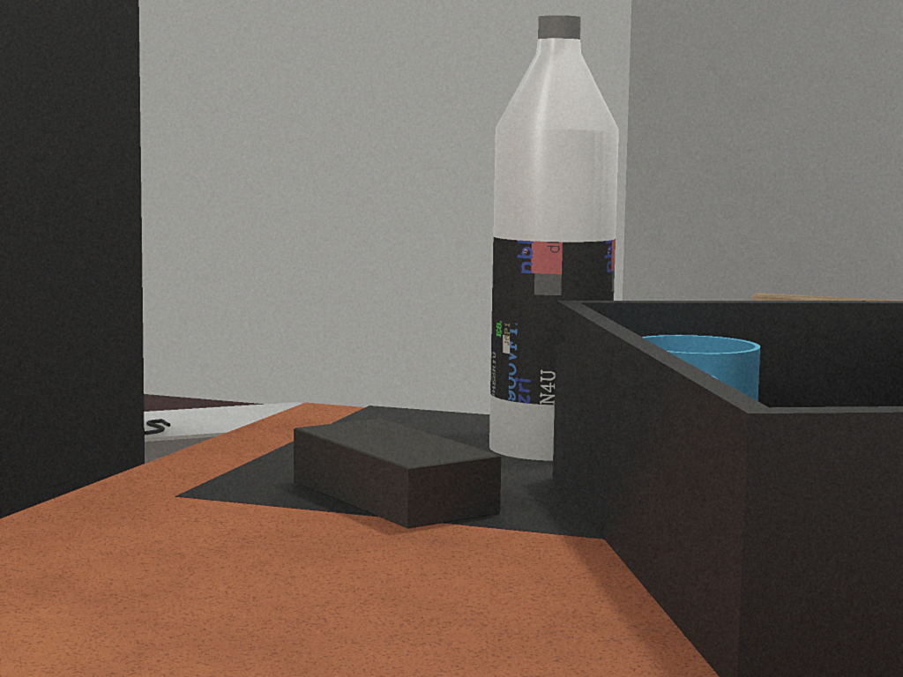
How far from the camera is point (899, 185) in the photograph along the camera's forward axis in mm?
4616

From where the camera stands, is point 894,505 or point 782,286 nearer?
point 894,505

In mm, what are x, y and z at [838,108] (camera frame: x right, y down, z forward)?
(1231, -731, 4866)

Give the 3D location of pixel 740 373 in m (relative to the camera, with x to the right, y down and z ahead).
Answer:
(0.175, 0.021, 0.927)

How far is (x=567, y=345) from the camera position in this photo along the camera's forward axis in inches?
38.53

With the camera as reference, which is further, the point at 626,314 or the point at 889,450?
the point at 626,314

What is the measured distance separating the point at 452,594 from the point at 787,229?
453.2cm

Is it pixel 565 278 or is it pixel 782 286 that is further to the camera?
pixel 782 286

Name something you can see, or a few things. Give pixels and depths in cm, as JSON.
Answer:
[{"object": "box", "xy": [398, 472], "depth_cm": 89.6}]

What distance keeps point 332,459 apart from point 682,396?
0.308 metres

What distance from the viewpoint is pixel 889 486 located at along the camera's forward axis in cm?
63.1

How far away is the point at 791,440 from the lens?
62.3 cm

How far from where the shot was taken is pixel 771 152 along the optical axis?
5199 mm

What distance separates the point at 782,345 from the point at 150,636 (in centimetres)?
50.1

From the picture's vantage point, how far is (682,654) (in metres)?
0.688

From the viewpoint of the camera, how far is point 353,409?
1265 mm

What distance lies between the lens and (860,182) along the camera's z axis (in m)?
4.783

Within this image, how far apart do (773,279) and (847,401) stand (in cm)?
427.1
